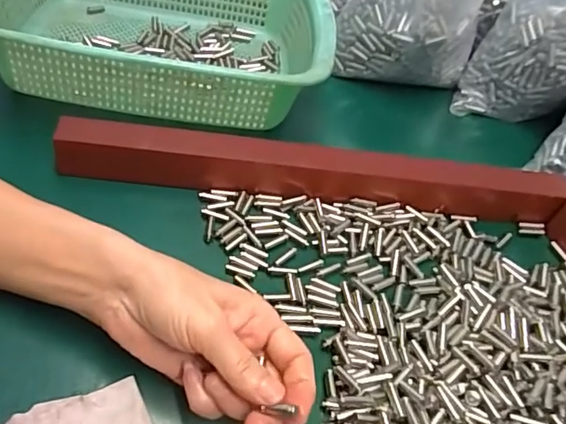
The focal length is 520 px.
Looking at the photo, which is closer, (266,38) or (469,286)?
(469,286)

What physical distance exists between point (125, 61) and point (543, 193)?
1.096 ft

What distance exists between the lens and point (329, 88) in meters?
0.55

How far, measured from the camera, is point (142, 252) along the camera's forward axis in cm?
27.7

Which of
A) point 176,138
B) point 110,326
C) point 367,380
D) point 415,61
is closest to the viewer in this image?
point 110,326

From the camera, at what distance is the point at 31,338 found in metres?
0.30

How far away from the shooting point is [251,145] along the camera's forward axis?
385mm

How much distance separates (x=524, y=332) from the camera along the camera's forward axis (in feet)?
1.18

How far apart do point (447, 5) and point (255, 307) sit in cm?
37.7

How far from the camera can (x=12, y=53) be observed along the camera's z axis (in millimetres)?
364

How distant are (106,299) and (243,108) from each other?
0.20 metres

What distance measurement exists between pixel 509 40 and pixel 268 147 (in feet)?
0.89

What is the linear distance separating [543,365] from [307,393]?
0.17 metres

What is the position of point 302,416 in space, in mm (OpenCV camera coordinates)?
(9, 98, 257)

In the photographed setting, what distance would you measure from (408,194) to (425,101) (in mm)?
170

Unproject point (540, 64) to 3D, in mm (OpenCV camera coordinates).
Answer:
(228, -133, 490)

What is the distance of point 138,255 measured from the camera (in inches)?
10.83

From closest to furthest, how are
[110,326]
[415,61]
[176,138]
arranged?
1. [110,326]
2. [176,138]
3. [415,61]

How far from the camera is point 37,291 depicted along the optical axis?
0.936ft

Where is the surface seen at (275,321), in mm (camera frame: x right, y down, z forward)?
(-5, 59, 286)

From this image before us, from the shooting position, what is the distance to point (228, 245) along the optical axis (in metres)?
0.37

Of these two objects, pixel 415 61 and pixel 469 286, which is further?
pixel 415 61

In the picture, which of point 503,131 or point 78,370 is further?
point 503,131
